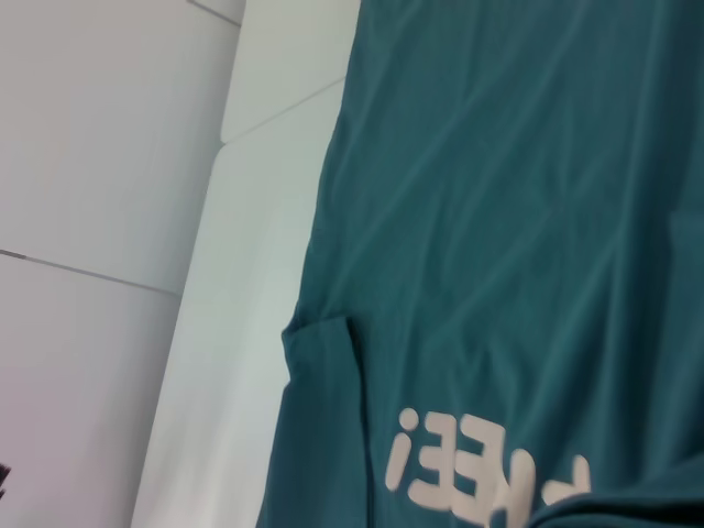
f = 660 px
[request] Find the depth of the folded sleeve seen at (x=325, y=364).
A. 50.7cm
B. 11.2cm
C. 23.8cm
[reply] A. 50.7cm
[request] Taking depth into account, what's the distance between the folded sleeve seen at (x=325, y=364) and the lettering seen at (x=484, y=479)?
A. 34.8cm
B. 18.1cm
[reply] B. 18.1cm
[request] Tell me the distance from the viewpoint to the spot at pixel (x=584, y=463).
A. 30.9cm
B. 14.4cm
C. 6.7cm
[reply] A. 30.9cm
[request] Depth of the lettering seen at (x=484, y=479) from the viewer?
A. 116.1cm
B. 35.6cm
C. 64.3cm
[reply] B. 35.6cm
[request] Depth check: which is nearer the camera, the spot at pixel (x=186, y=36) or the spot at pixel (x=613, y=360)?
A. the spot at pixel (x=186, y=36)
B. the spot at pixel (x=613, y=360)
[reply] B. the spot at pixel (x=613, y=360)
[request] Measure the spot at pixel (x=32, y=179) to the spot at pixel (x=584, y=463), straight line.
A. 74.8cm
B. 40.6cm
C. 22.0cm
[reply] A. 74.8cm
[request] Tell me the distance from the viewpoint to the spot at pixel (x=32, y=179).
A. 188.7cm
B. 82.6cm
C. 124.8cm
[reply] B. 82.6cm
